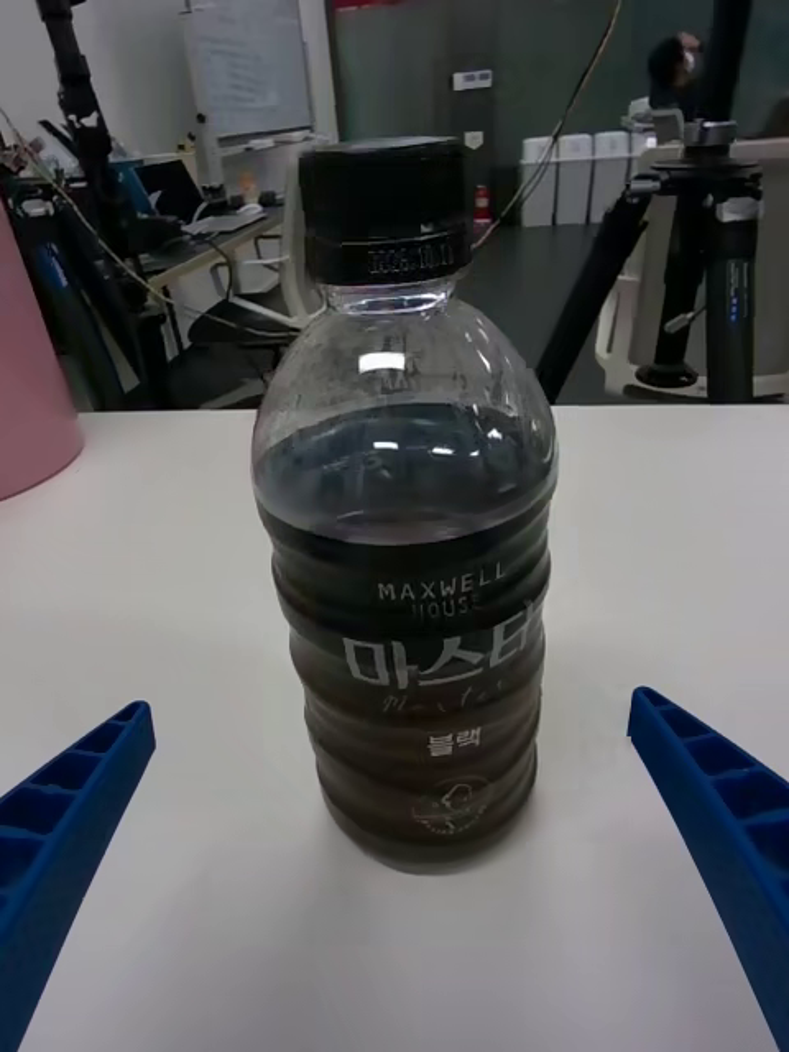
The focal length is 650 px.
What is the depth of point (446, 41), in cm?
554.7
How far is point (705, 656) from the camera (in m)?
0.250
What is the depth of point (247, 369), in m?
2.909
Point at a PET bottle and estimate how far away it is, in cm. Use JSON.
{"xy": [405, 543], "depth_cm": 12.1}
